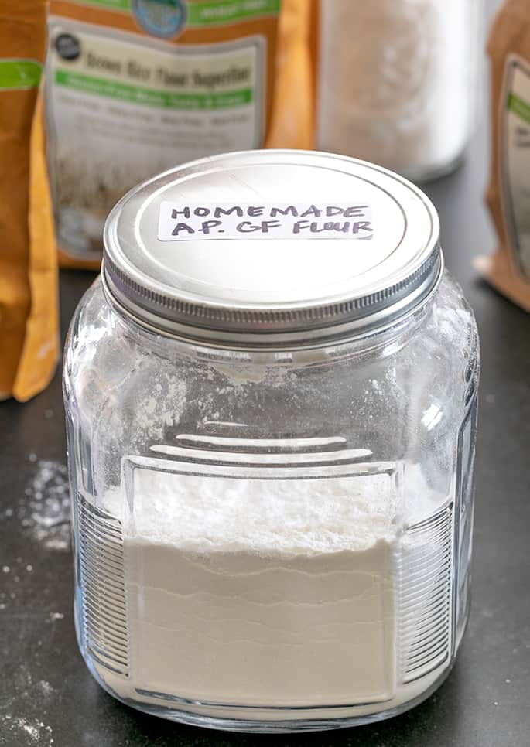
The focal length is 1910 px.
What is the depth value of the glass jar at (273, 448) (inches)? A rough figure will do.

26 inches

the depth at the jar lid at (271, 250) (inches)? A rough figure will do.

26 inches

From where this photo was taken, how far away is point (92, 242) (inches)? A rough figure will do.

38 inches

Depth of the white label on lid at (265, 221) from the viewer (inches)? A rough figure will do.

27 inches

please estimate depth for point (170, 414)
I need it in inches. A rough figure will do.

26 inches

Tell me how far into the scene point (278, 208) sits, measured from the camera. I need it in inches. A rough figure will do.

27 inches

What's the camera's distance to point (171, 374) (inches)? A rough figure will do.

26 inches

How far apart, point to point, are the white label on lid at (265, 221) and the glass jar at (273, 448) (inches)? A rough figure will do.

3 inches

